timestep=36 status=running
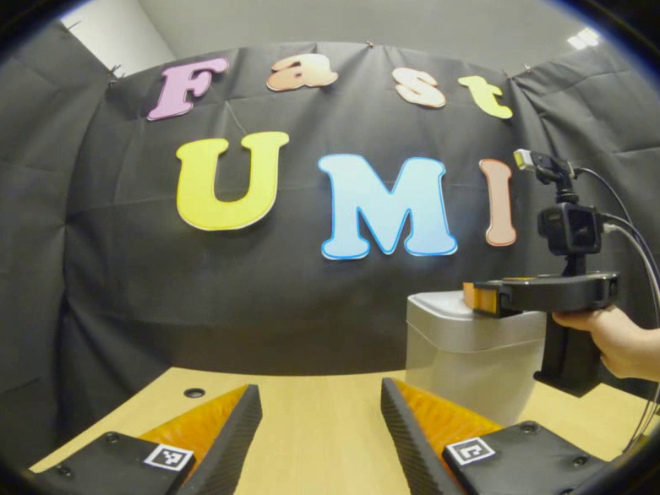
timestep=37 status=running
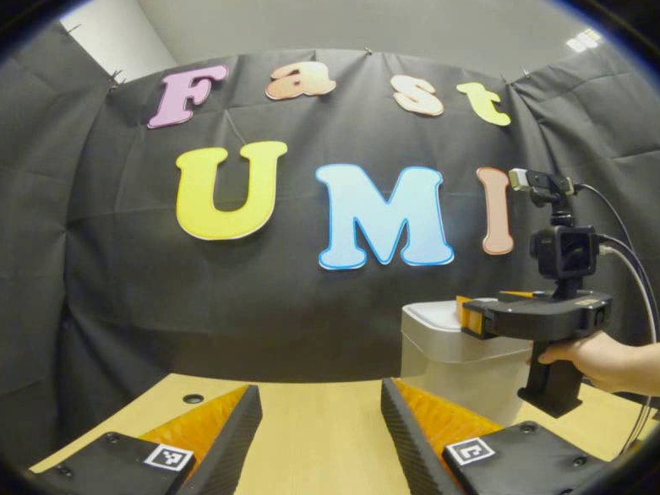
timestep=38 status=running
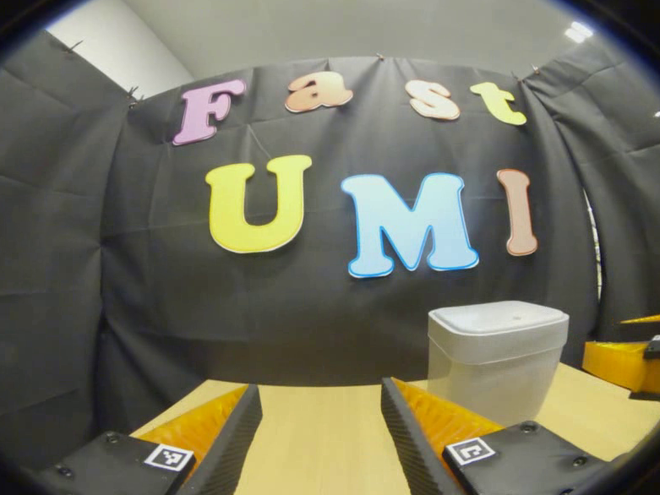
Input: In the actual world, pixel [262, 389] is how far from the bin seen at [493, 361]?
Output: approx 68.7 cm
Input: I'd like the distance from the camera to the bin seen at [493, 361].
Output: Somewhere near 31.2 cm.
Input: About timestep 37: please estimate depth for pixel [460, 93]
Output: I'd say 94.8 cm.
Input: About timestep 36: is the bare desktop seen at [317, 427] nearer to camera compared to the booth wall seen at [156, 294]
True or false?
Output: True
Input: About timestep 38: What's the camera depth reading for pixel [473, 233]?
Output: It's 81.1 cm away.
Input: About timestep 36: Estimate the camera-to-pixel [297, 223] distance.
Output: The depth is 75.0 cm.
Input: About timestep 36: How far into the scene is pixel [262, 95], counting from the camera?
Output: I'd estimate 82.7 cm.
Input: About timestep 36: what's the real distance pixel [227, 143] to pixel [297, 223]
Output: ~39.7 cm
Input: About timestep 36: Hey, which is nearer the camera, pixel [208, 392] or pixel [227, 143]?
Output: Pretty sure it's pixel [208, 392].
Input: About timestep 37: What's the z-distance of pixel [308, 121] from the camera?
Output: I'd say 85.2 cm.
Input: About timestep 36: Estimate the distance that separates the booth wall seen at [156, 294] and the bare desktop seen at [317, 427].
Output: It comes to 63.0 cm.
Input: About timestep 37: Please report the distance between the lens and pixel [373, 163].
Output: 84.4 cm, roughly.
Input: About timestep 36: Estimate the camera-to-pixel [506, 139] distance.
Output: Somewhere near 90.8 cm.
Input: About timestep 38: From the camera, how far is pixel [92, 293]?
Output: Close to 74.1 cm.
